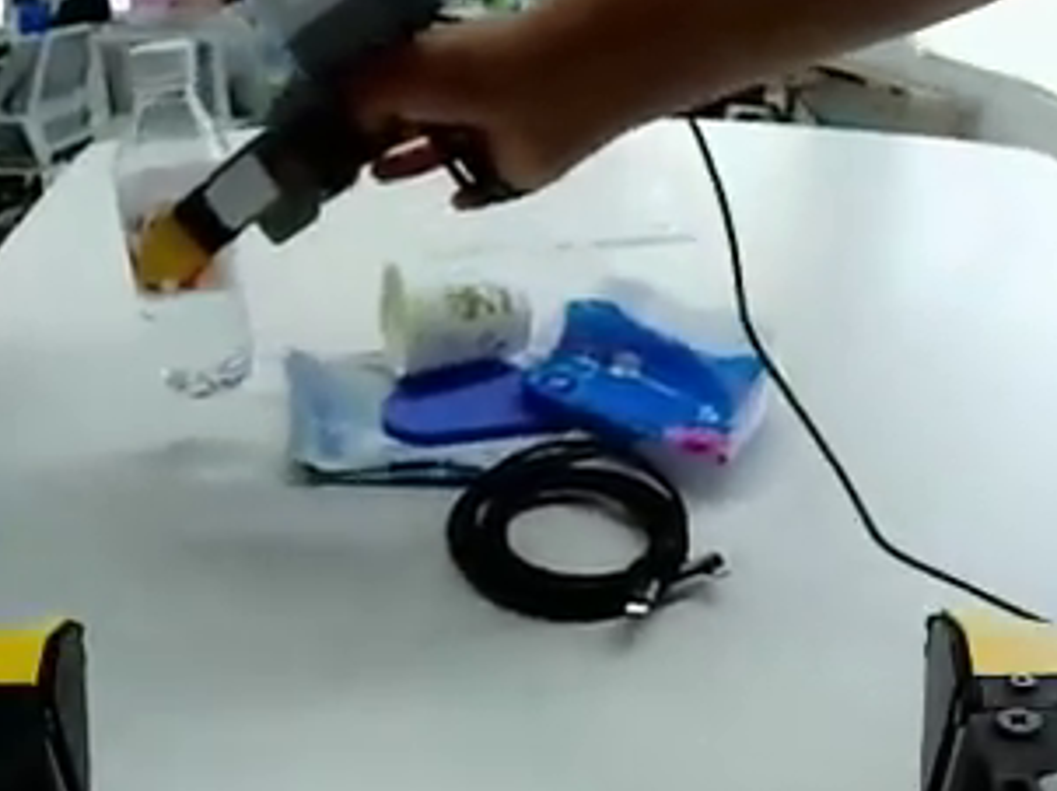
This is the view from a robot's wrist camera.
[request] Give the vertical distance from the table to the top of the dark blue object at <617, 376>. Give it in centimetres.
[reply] 5.3 cm
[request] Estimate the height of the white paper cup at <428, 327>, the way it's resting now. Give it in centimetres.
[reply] 6.9 cm
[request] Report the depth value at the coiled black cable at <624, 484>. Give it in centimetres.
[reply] 36.9 cm
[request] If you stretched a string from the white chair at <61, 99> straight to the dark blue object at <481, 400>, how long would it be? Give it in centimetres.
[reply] 267.1 cm
